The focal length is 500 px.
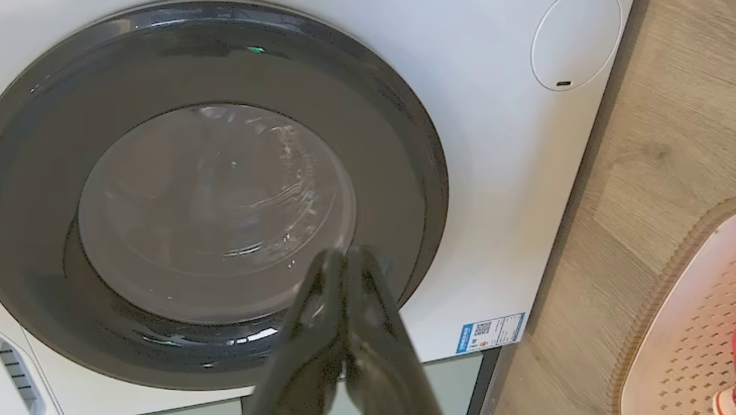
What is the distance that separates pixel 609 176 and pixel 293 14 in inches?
18.01

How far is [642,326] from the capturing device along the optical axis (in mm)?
443

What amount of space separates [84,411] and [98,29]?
52.1 cm

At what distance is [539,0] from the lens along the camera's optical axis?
504mm

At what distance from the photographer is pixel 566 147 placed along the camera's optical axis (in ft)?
2.047

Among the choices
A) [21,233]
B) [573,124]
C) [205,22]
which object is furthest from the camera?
[573,124]

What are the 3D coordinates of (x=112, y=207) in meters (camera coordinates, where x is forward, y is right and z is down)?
(0.510, -0.271, 0.000)

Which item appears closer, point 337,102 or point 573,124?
point 337,102

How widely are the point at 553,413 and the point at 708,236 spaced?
1.821 ft

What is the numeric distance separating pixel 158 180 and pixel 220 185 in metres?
0.064

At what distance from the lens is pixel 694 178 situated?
0.533 m

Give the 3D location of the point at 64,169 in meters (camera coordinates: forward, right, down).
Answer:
(0.447, -0.287, -0.036)

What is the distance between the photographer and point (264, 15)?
1.324 ft

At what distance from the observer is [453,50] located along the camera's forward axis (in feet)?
1.661

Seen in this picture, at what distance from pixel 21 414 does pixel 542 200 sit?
2.411 ft

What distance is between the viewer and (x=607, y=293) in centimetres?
67.7

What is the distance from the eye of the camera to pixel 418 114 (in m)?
0.491

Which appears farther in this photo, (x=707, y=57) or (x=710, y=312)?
(x=707, y=57)

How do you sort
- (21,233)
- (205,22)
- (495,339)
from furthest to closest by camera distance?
1. (495,339)
2. (21,233)
3. (205,22)

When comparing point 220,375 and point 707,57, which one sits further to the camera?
point 220,375

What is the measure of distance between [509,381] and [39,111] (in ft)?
2.831

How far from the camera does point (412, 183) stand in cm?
54.0

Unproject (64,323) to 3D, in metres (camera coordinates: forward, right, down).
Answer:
(0.528, -0.333, 0.127)
